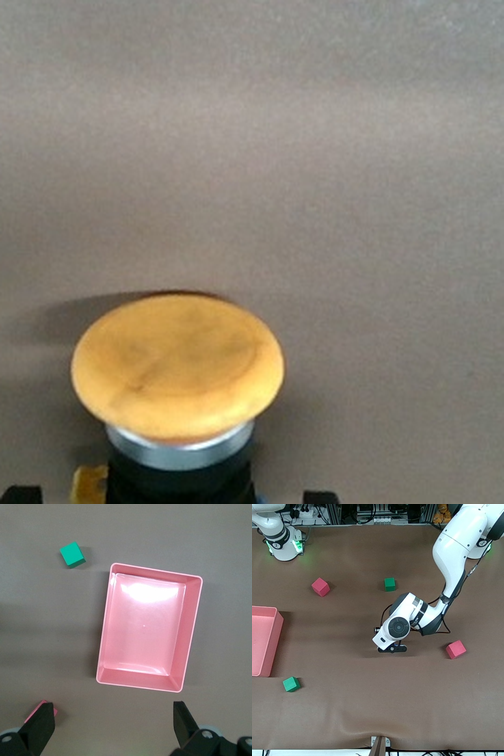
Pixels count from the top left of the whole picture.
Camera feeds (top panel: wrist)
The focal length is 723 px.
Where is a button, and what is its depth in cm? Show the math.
Pixel: (179, 439)
Edge pixels: (71, 370), (283, 370)
Span in the image = 283 - 71 = 212 px
True span ≈ 3.9 cm
Distance from the camera = focal length · true span / span in the image = 723 · 3.9 / 212 = 13.3 cm
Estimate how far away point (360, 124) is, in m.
0.134
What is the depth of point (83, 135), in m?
0.131
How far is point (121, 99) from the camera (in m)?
0.128
